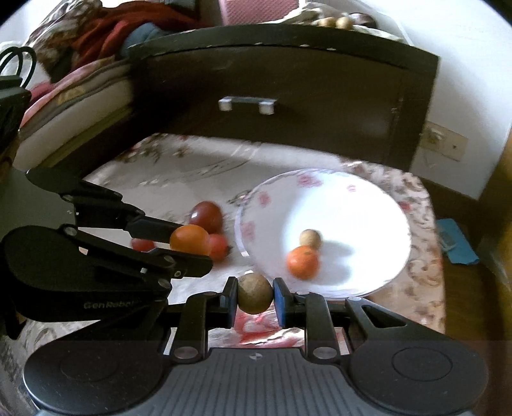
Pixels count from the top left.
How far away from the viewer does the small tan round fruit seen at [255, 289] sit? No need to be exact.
0.12 meters.
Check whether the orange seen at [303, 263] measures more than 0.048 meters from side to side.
No.
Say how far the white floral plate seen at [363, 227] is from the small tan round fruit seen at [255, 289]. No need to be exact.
0.17 meters.
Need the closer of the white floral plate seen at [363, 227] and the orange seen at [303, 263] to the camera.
The orange.
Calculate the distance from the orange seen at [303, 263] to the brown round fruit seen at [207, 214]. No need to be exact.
0.11 meters.
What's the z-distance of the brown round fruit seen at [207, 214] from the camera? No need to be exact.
0.24 meters.
